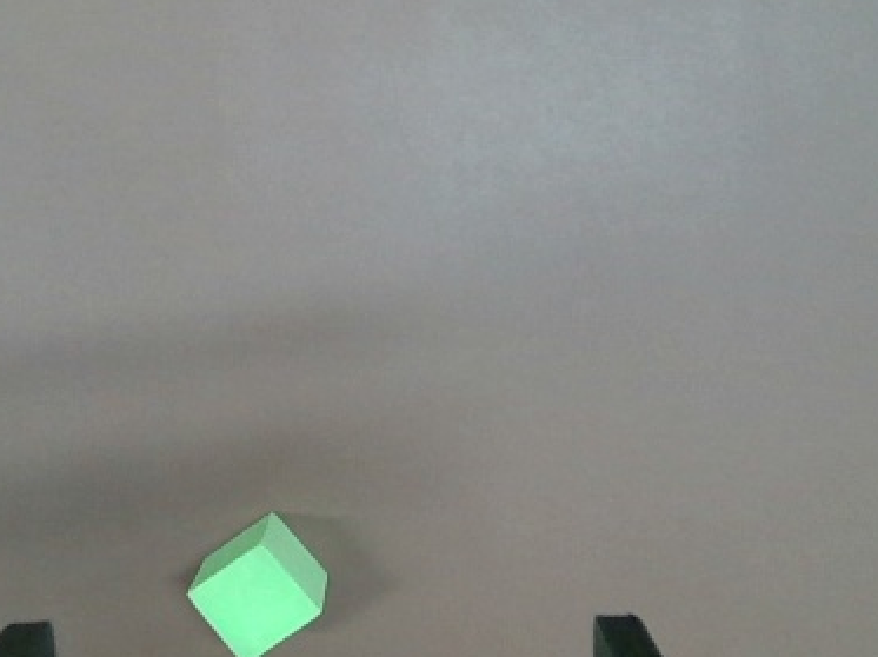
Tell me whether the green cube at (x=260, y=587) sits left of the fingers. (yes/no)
yes

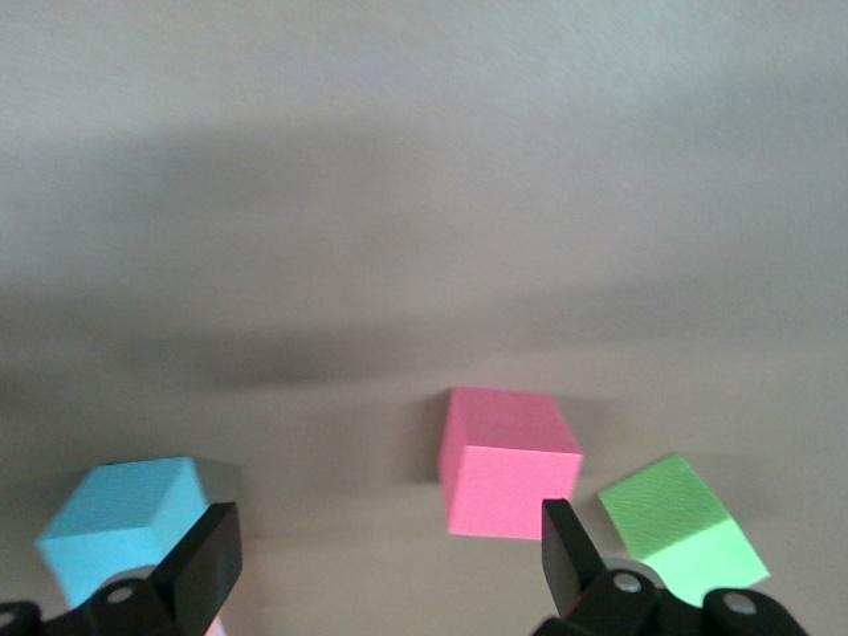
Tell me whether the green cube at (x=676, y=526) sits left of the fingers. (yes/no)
no

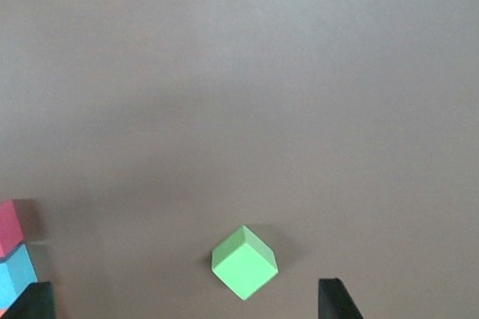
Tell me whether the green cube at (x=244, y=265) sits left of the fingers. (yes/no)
no

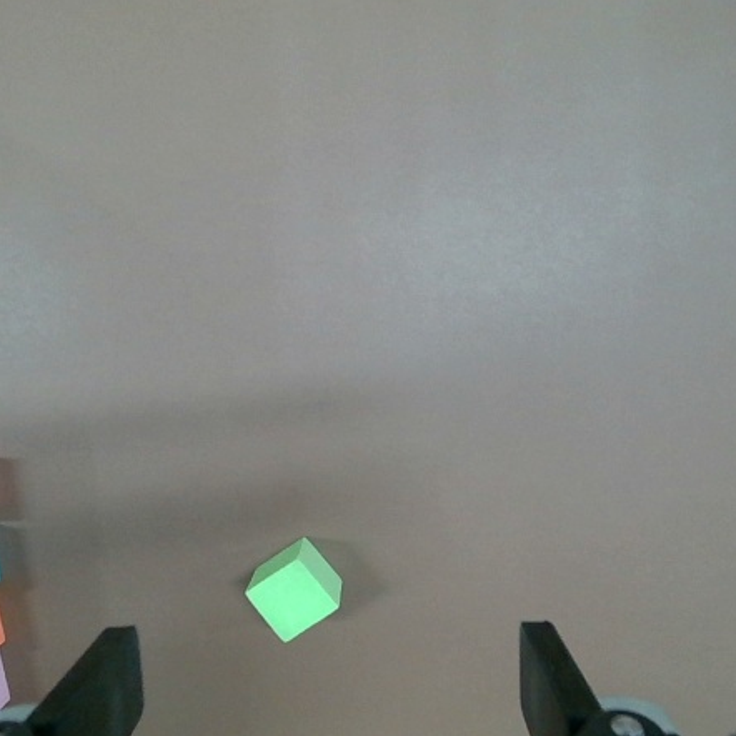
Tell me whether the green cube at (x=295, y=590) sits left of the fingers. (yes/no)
yes

